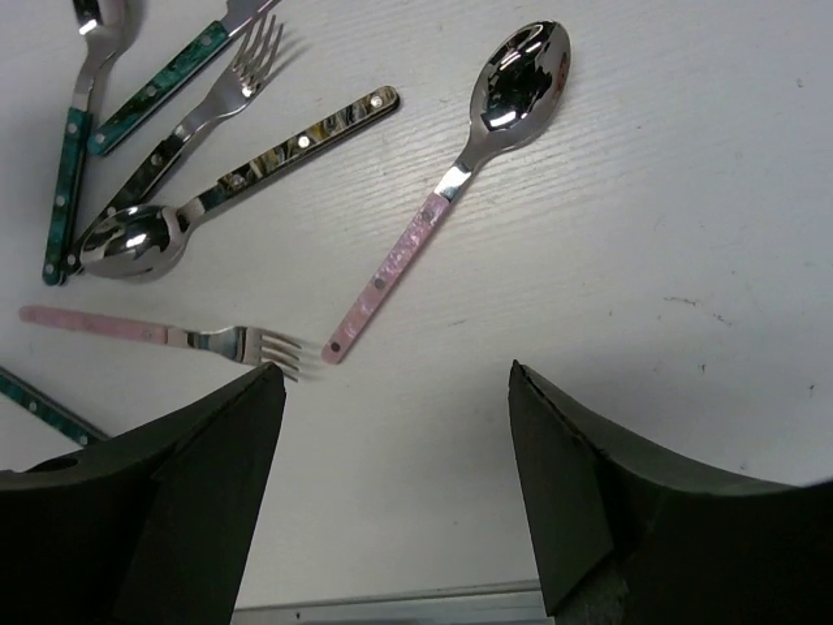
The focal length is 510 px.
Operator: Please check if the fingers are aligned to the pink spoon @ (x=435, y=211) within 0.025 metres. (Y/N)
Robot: N
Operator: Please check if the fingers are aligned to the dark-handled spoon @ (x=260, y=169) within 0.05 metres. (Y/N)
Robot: N
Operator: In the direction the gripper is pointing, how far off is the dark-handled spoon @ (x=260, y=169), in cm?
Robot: about 16.8 centimetres
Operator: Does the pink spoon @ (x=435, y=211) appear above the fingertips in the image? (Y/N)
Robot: Y
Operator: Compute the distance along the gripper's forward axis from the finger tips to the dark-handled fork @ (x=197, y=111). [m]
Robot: about 0.205 metres
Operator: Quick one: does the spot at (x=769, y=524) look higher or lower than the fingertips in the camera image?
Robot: lower
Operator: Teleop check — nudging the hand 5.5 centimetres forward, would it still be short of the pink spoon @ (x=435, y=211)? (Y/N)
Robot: Y
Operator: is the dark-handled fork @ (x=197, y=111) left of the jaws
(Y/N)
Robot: Y
